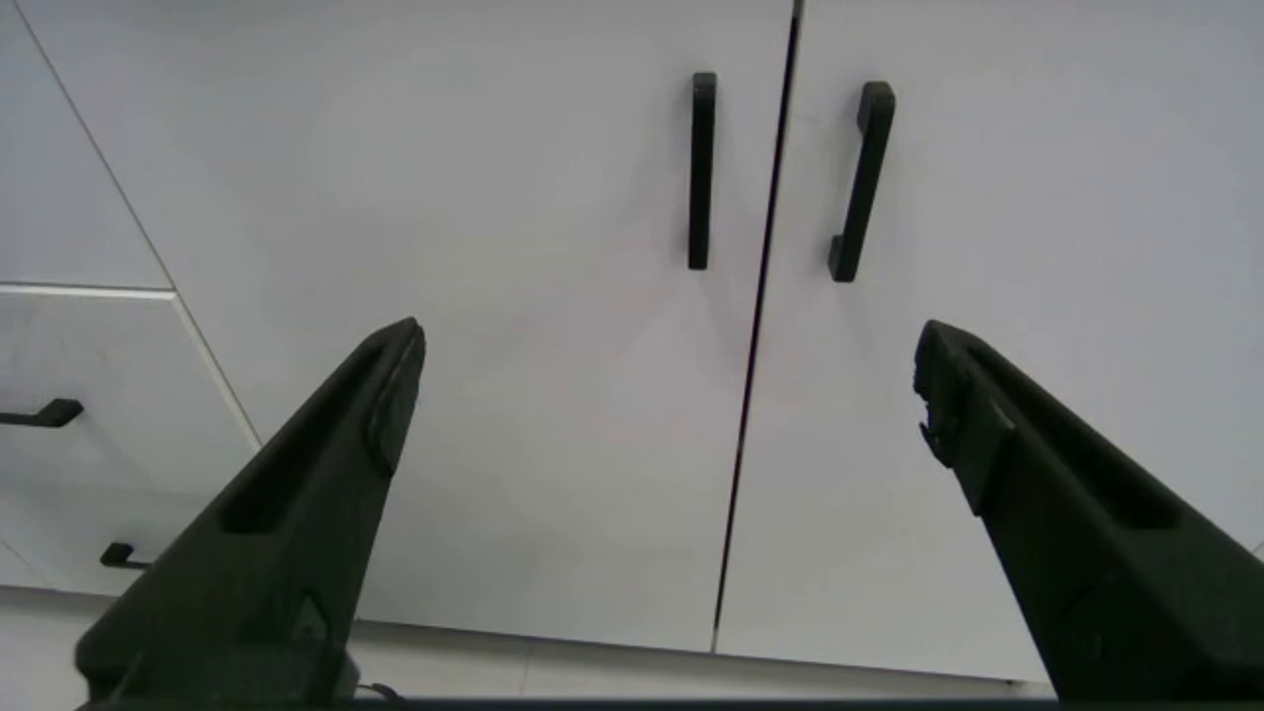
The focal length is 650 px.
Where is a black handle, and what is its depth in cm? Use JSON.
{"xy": [875, 115], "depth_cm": 32.6}
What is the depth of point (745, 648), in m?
0.72
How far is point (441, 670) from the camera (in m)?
0.73
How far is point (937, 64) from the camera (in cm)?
32.4
